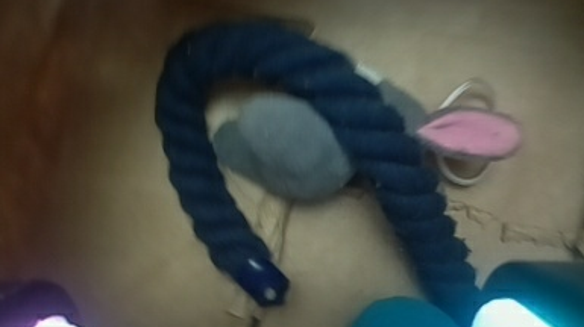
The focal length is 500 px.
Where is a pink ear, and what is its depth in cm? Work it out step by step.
Pixel: (458, 132)
Edge pixels: (417, 130), (520, 135)
Apparent size = sqrt((520 - 417)^2 + (135 - 130)^2) = 103 px
Physical size: about 2.8 cm
Depth = focal length * physical size / apparent size = 500 * 2.8 / 103 = 13.6 cm
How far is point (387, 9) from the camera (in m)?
0.18
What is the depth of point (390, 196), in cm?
13.4
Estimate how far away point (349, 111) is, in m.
0.13
